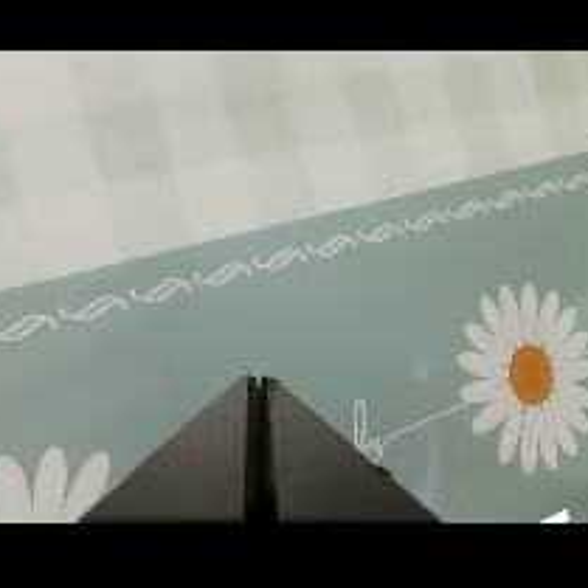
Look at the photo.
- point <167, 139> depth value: 34.5 cm.
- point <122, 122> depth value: 33.5 cm.
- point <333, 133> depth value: 39.1 cm.
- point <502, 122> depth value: 45.2 cm.
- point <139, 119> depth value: 33.9 cm.
